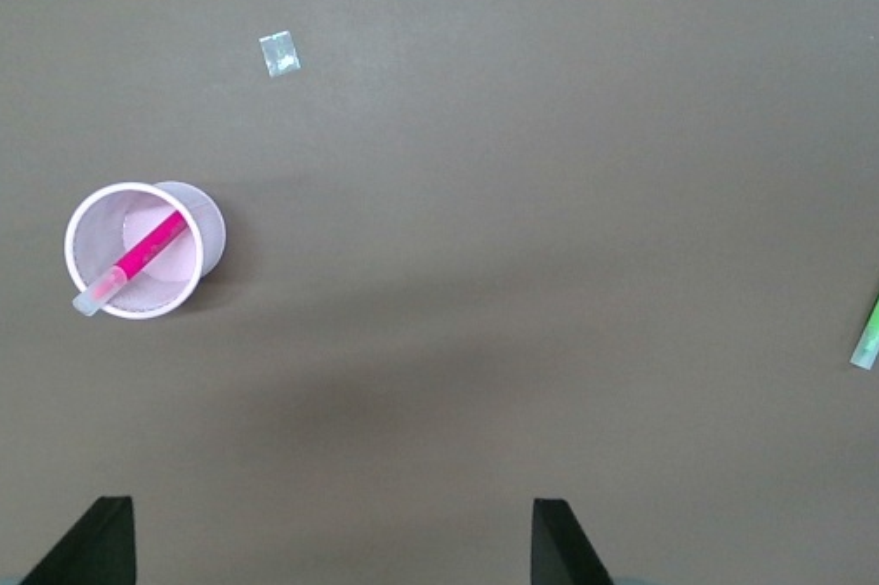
which direction should the robot hand go, and how much, to face the pink marker straight on
Report lengths in centimetres. Roughly is fine.

Left: 17 cm, up: 2 cm

how much further forward from the fingertips to the pink marker
Report lengths in centimetres. Roughly is fine.

~27 cm

